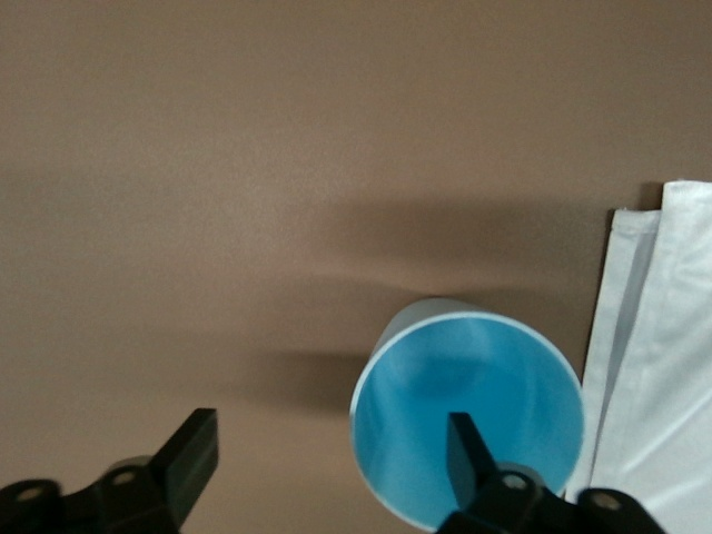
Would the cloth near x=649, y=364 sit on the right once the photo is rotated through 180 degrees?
No
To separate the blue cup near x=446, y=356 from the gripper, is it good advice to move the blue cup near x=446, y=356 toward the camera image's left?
No
